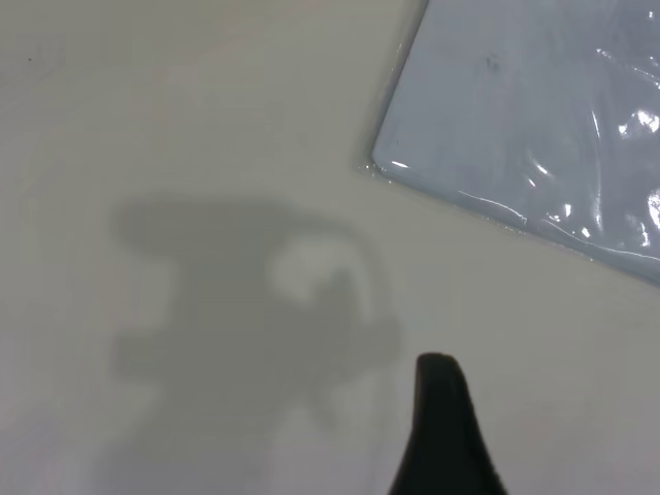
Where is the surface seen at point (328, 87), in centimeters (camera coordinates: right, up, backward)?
(-0.5, 9.8, -36.8)

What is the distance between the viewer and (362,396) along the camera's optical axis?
1.201 ft

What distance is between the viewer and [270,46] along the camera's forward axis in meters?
0.364

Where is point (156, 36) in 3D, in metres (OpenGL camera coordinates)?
(-0.101, 0.122, -0.355)

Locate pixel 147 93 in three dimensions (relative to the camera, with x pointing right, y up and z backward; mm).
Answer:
(-105, 90, -353)

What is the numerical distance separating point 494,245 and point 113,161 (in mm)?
224

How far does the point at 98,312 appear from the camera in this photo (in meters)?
0.345

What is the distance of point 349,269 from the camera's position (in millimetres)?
367

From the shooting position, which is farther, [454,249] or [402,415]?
[454,249]

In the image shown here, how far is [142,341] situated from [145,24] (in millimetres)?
176

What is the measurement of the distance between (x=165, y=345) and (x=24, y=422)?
0.267ft

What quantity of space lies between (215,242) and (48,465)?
0.147 meters

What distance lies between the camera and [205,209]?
356mm

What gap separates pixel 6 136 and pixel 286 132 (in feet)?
0.489

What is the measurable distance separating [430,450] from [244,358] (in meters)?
0.271

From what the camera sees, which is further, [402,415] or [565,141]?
[565,141]

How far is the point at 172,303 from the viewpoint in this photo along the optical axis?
351 mm

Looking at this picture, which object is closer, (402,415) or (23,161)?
(402,415)

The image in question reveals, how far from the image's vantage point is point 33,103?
34.4cm

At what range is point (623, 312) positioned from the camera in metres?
0.393

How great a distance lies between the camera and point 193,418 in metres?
0.351
